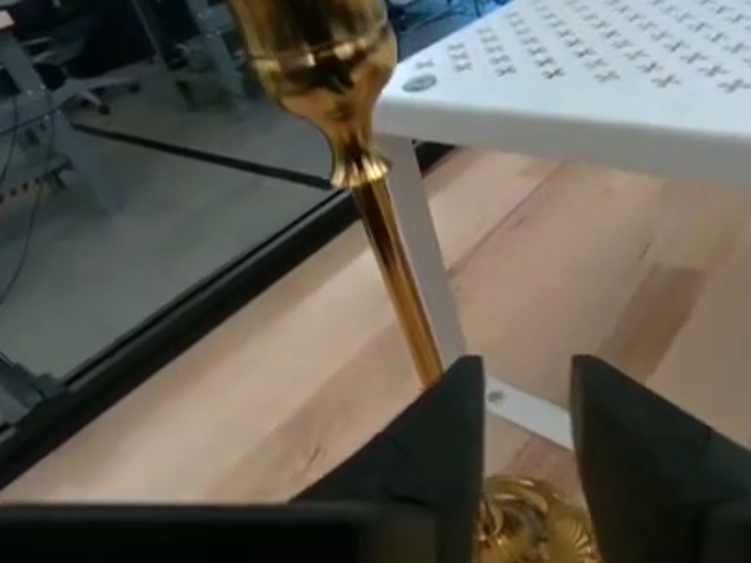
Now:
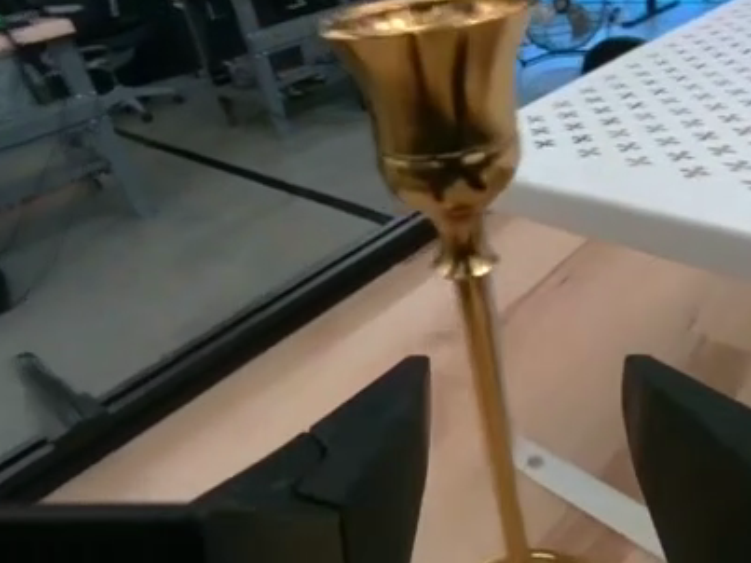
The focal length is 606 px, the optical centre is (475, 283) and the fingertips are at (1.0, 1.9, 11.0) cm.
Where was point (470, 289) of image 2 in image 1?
[375, 198]
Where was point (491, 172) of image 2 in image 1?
[364, 69]
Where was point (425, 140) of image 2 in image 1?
[290, 30]
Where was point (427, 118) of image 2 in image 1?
out of view
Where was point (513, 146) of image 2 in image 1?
[387, 40]
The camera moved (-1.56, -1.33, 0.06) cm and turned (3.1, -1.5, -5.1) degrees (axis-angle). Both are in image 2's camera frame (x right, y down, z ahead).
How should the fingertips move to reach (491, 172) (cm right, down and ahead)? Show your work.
Match in image 1: (364, 69)
Lens distortion: small
Without the rotation = (364, 69) rotated by (-3.1, 1.5, 5.1) degrees = (400, 98)
Disparity in x = 400 - 491 = -91 px
Pixels from centre = 400 - 475 = -75 px
Depth = (focal length · move right - pixels from centre · move ahead) / disparity = (606 · (-1.56) - (-75) · 0.06) / (-91) = (-945.36 - (-4.5)) / (-91) = -940.86 / (-91) = 10.3 cm
Right of the camera = (x - centre x) · depth / focal length = (491 - 475) · 10.3 / 606 = 0.3 cm
Down from the camera = (y - centre y) · depth / focal length = (172 - 283) · 10.3 / 606 = -1.9 cm
From the fingertips = (right, down, depth) - fingertips = (0.3, -1.9, 10.3) - (1.0, 1.9, 11.0) = (-0.7, -3.8, -0.7) cm
Would the fingertips close on that exact spot? no
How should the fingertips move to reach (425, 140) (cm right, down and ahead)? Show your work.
Match in image 1: (290, 30)
Lens distortion: small
Without the rotation = (290, 30) rotated by (-3.1, 1.5, 5.1) degrees = (332, 55)
Disparity in x = 332 - 425 = -93 px
Pixels from centre = 332 - 475 = -143 px
Depth = (focal length · move right - pixels from centre · move ahead) / disparity = (606 · (-1.56) - (-143) · 0.06) / (-93) = (-945.36 - (-8.58)) / (-93) = -936.78 / (-93) = 10.1 cm
Right of the camera = (x - centre x) · depth / focal length = (425 - 475) · 10.1 / 606 = -0.8 cm
Down from the camera = (y - centre y) · depth / focal length = (140 - 283) · 10.1 / 606 = -2.4 cm
From the fingertips = (right, down, depth) - fingertips = (-0.8, -2.4, 10.1) - (1.0, 1.9, 11.0) = (-1.8, -4.3, -0.9) cm
Would the fingertips close on that exact spot? no
